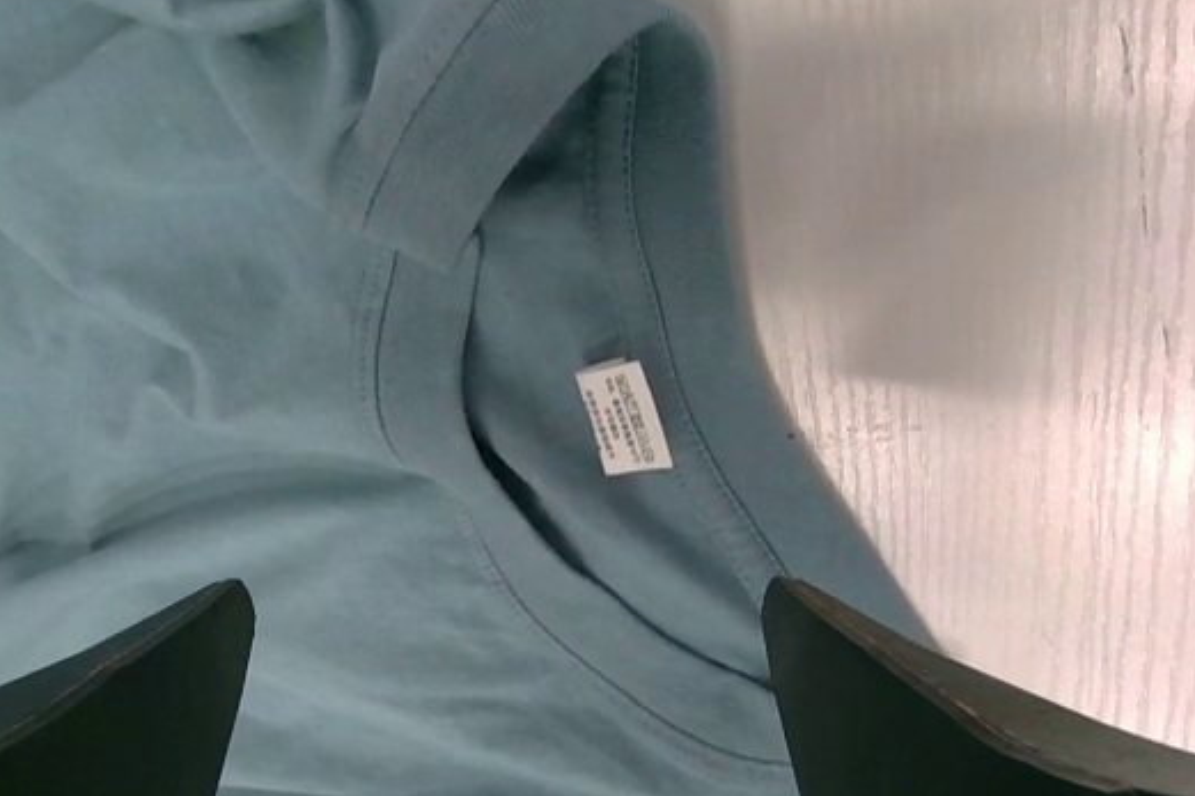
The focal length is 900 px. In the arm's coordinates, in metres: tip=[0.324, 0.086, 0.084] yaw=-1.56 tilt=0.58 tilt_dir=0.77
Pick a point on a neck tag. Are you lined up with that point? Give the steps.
Neck tag: at (625, 418)
Spot straight below the gripper: (628, 454)
Gap right in the image ≈ -0.001 m
Gap up in the image ≈ 0.009 m
Image right, in the arm's axes = (cos(yaw), sin(yaw)) = (cos(-1.56), sin(-1.56)) = (0.011, -1.000)
Image up, in the arm's axes = (-sin(yaw), cos(yaw)) = (1.000, 0.011)
Move = gap right × image right + gap up × image up = -0.001 × (0.011, -1.000) + 0.009 × (1.000, 0.011) = (0.009, 0.001) m
New position = tip + move = (0.324, 0.086) + (0.009, 0.001) = (0.333, 0.087) m
Distance to move = √(0.009² + 0.001²) = 0.009 m
Lined up (within 0.02 m)? 0.009 < 0.02, so yes
